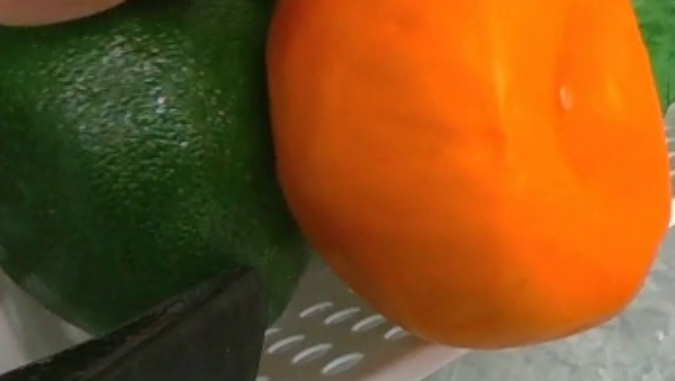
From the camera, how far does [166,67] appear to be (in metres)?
0.147

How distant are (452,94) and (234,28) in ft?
0.170

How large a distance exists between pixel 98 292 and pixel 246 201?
2.8 centimetres

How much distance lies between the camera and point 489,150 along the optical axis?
0.115 metres

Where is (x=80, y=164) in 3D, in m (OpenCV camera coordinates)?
(-0.040, -0.004, 0.146)

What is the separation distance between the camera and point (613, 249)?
134mm

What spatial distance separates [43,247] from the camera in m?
0.150

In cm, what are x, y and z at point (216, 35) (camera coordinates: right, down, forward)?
(-1.9, -2.6, 15.0)

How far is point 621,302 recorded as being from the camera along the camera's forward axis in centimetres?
14.1

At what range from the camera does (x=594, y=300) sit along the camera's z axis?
5.30 inches

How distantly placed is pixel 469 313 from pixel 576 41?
0.046 metres

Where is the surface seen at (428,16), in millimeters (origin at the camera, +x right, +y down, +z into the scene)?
(13, -24, 115)

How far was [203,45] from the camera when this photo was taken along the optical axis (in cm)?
14.9

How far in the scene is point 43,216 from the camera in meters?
0.148

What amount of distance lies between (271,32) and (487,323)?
0.192 feet

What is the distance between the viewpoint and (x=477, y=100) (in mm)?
114

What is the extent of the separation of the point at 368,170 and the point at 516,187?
2.1cm

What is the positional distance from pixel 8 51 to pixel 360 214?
0.206 feet
